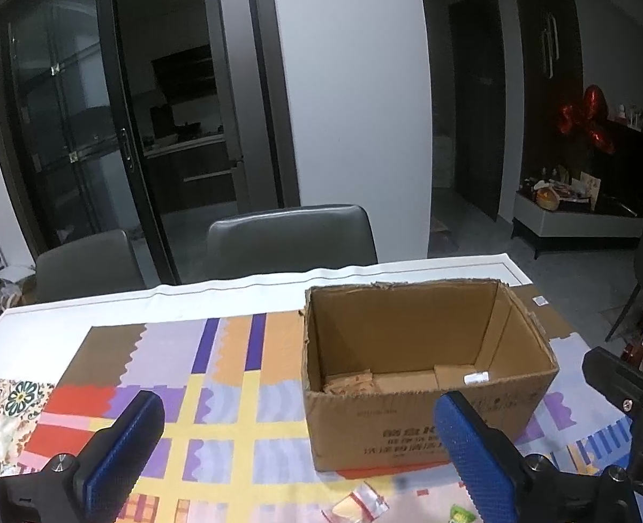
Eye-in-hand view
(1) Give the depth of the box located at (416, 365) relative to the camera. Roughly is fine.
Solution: Its depth is about 42 centimetres.
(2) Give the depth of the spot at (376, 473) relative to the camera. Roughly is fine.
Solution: Its depth is about 30 centimetres.
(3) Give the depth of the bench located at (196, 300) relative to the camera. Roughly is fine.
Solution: Its depth is about 63 centimetres.
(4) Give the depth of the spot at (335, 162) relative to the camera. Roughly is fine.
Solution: Its depth is about 134 centimetres.
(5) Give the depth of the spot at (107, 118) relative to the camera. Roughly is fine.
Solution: Its depth is about 122 centimetres.
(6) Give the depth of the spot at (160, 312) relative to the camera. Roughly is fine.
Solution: Its depth is about 61 centimetres.
